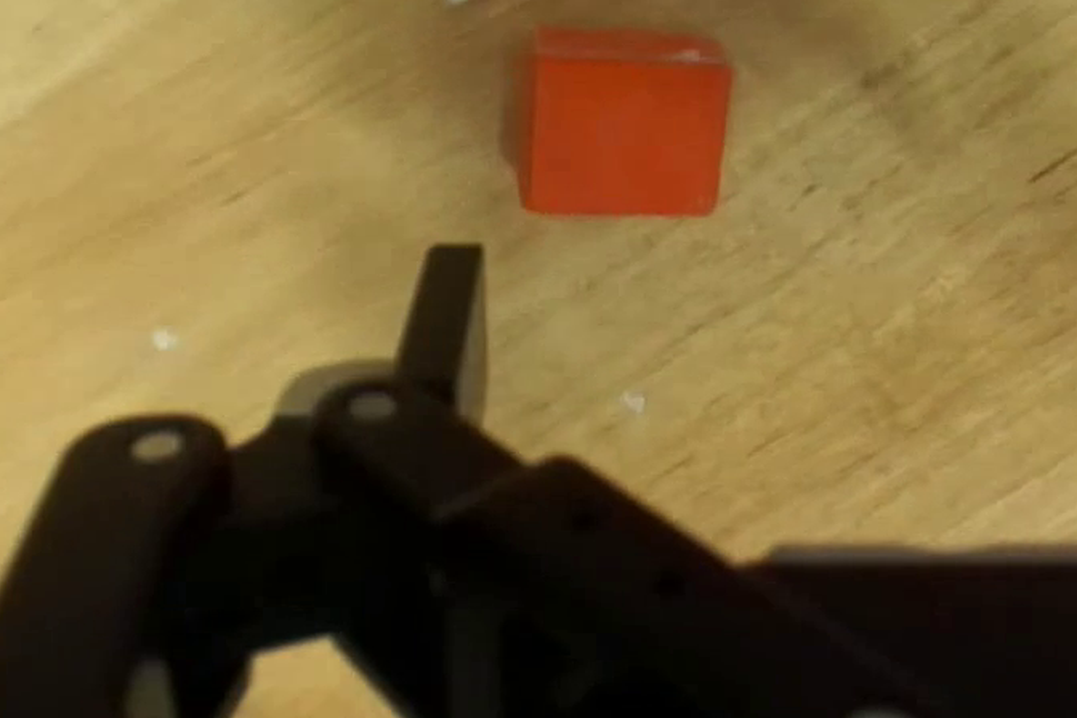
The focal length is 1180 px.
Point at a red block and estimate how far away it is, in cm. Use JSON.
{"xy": [624, 135], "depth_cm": 19.0}
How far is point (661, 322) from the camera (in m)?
0.225
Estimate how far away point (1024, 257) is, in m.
0.229
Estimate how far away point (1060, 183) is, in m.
0.223
